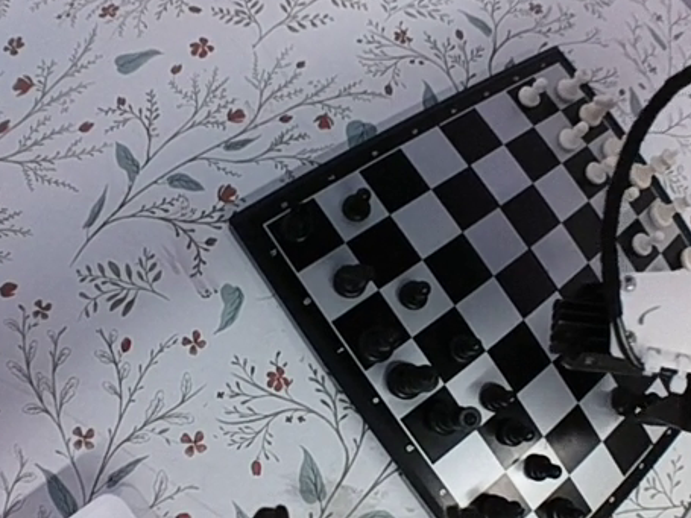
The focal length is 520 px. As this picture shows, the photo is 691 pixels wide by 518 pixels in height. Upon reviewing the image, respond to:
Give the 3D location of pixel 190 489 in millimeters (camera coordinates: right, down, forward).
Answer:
(-84, 122, 250)

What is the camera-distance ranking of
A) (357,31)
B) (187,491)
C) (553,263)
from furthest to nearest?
(357,31) > (553,263) > (187,491)

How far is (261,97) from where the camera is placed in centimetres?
31.8

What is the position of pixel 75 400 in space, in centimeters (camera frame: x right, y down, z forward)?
(-14.9, 7.6, 25.1)

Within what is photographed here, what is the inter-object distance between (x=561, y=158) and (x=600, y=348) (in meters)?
0.177

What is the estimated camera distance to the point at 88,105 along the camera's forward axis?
297mm

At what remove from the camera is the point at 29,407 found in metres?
0.244

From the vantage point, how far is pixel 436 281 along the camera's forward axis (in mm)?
287

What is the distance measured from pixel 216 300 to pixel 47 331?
0.330 ft

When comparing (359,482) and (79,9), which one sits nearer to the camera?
(359,482)

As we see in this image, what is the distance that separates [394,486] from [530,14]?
1.235 ft

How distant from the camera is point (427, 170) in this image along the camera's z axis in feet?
1.003

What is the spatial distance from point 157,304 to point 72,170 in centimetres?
10.1

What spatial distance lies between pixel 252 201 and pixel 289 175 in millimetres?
27

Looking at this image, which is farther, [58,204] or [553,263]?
[553,263]

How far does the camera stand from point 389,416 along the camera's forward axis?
0.862 ft

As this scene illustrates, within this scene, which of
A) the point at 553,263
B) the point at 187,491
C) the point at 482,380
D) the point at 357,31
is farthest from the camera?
the point at 357,31

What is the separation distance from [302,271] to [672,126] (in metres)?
0.350

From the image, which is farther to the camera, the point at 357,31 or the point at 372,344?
the point at 357,31

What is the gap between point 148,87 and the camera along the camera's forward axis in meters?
0.306

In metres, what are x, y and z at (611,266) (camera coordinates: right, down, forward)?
(0.105, 0.003, 0.187)

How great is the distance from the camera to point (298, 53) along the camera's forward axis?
0.332 metres

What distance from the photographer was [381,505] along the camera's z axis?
26.5 cm
